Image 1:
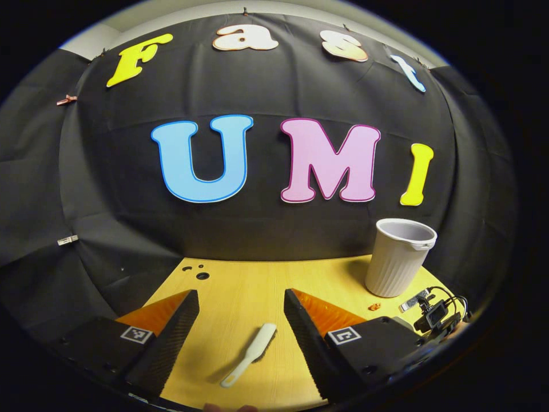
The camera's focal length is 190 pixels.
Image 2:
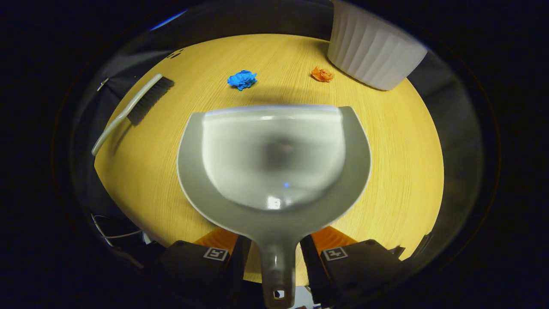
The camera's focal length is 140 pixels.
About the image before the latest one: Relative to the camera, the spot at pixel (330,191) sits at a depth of 560 mm.
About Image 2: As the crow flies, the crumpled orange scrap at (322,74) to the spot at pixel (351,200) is 224 mm.
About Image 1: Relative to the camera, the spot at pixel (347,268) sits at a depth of 630 mm.
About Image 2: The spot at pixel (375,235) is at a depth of 129 mm.
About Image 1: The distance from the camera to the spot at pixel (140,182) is 489 mm.
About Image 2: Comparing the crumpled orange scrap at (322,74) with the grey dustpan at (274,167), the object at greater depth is the crumpled orange scrap.
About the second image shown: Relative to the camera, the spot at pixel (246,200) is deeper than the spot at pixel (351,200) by 37 mm.
